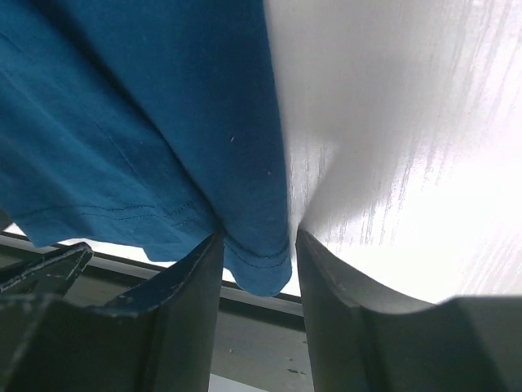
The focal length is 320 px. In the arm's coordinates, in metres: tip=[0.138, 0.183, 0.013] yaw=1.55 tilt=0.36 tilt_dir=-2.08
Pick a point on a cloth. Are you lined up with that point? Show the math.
Cloth: pixel (142, 140)
Spot straight below the gripper: (260, 236)
Error right in the image ≈ -0.053 m
Error up in the image ≈ 0.042 m
Image right, in the arm's axes = (cos(yaw), sin(yaw)) = (cos(1.55), sin(1.55)) = (0.021, 1.000)
Image up, in the arm's axes = (-sin(yaw), cos(yaw)) = (-1.000, 0.021)
Move = error right · image right + error up · image up = -0.053 · (0.021, 1.000) + 0.042 · (-1.000, 0.021) = (-0.043, -0.052) m
Target = tip + move = (0.138, 0.183) + (-0.043, -0.052) = (0.095, 0.131) m
Distance to move = √((-0.043)² + (-0.052)²) = 0.067 m
Lined up (within 0.02 m)? 0.067 ≥ 0.02, so no
